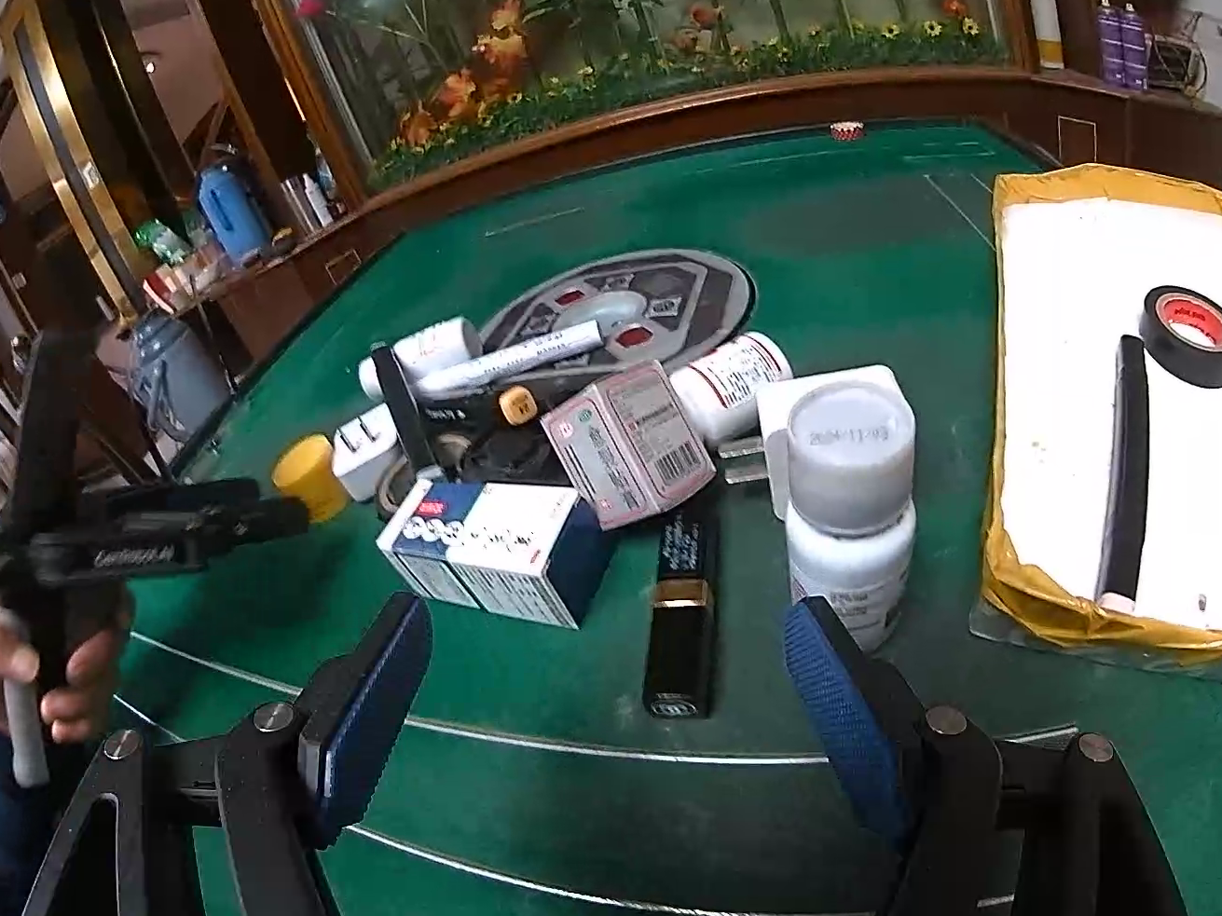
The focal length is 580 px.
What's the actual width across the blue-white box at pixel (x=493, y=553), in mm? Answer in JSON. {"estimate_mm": 47}
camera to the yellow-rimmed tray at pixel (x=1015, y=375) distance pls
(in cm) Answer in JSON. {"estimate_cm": 19.2}
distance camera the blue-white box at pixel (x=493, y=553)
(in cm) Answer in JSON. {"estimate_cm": 18.3}
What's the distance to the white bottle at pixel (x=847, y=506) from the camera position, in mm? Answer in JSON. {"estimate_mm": 113}
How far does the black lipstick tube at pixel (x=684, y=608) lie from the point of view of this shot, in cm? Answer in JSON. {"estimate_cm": 17.0}
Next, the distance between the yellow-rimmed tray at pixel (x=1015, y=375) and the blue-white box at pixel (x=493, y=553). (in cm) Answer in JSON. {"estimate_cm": 21.6}
